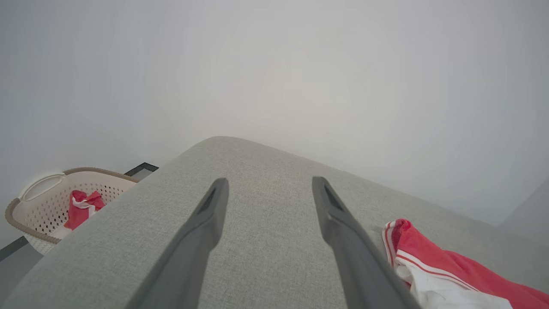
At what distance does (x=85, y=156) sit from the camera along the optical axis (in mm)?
634

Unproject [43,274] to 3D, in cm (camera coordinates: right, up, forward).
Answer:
(-21.6, -11.9, 18.3)

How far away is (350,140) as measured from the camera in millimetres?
669

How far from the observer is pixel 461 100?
55.3cm

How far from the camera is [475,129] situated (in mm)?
585

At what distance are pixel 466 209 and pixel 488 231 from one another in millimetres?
339

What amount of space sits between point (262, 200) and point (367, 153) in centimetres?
46.3

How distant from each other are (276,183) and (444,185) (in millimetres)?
620

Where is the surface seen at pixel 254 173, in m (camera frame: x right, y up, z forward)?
(-0.036, -0.049, 0.416)

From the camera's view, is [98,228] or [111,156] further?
[111,156]

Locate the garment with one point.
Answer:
[432, 262]

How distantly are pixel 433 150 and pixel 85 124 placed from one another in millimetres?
1049

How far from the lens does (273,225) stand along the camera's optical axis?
30.7 centimetres

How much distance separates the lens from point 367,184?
1.599 feet

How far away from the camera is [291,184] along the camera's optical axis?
0.408m

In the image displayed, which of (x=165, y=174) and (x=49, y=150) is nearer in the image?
(x=165, y=174)

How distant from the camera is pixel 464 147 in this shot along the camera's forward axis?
613 millimetres

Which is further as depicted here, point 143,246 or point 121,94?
point 121,94
